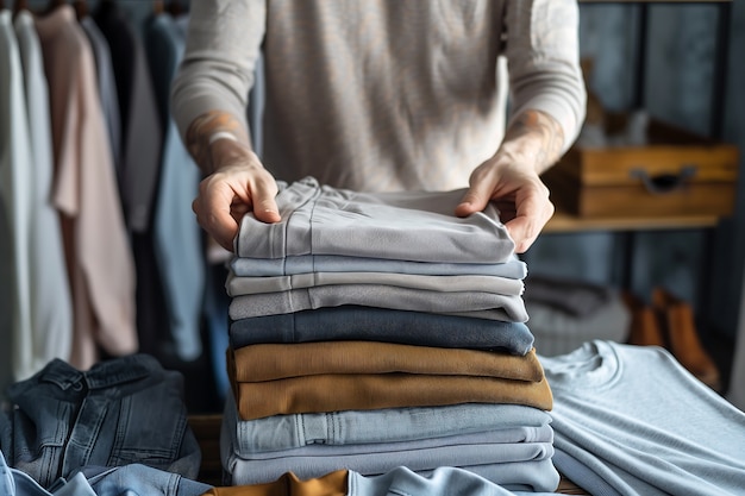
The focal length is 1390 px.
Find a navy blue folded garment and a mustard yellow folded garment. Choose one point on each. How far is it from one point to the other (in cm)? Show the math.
Navy blue folded garment: pixel (383, 328), depth ≈ 139.4 cm
Mustard yellow folded garment: pixel (377, 360), depth ≈ 138.6 cm
Gap across the image ≈ 3.2 cm
Depth gap = 139.4 - 138.6 = 0.8 cm
Straight-line distance = √(gap across the image² + depth gap²) = √(3.2² + 0.8²) = 3.3 cm
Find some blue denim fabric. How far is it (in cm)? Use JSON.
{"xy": [380, 425], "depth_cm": 139.1}
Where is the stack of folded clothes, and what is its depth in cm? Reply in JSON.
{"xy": [382, 344], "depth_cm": 139.8}
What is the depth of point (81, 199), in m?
3.033
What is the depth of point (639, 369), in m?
1.666
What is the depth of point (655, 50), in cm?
400.4
